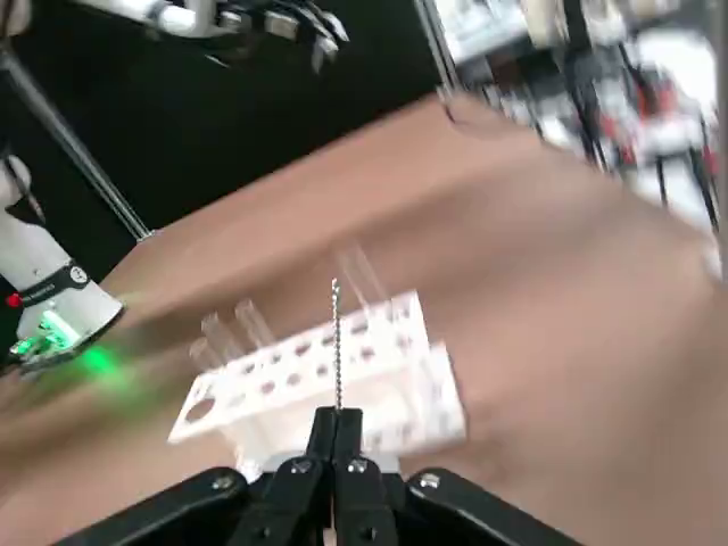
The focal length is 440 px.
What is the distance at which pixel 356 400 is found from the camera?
348mm

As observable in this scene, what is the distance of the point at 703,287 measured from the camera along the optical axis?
36.7 centimetres

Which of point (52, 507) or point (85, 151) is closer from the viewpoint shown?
point (52, 507)

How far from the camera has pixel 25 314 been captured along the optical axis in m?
0.89

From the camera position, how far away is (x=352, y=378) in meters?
0.33

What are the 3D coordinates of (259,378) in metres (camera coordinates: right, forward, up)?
(-0.089, 0.370, -0.087)

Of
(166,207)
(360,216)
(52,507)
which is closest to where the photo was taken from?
(52,507)

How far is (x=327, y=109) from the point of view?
138.8cm

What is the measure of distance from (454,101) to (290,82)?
50.3 centimetres

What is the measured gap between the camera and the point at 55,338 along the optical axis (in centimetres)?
88.8

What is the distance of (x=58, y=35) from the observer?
1267mm

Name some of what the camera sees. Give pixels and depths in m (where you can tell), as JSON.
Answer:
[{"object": "thin brush", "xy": [337, 341]}, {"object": "desk", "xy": [545, 283], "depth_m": 0.456}, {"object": "white rack", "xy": [308, 371], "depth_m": 0.349}]

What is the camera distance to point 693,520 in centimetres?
24.5

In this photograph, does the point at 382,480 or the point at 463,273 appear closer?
the point at 382,480

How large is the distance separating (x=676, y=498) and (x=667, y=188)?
38.1cm

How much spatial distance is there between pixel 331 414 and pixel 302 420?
0.22 metres

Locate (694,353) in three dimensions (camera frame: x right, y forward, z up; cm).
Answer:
(24.4, 32.4, -5.8)

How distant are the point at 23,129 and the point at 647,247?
1.56 metres
